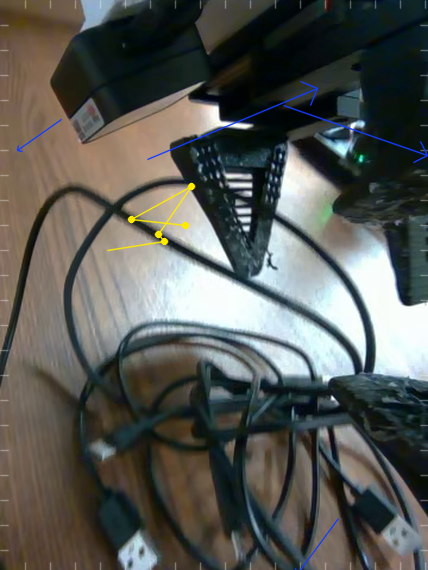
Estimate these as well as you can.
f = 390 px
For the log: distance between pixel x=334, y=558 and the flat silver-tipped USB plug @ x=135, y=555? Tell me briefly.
8.7 centimetres
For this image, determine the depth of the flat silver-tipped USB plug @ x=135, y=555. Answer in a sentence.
I'd say 13.9 centimetres.
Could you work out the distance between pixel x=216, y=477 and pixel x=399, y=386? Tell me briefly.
Best guess: 11.2 centimetres.
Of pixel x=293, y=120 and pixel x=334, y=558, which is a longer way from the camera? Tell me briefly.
Looks like pixel x=293, y=120.
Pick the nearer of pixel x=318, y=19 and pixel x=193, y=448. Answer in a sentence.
The closer one is pixel x=318, y=19.
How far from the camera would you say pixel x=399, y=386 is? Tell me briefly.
7.8 centimetres.
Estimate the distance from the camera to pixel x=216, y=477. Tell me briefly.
Somewhere near 16.4 centimetres.
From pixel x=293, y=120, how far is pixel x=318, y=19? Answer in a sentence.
It comes to 7.7 centimetres.
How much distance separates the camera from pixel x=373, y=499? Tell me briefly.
Close to 17.9 centimetres.
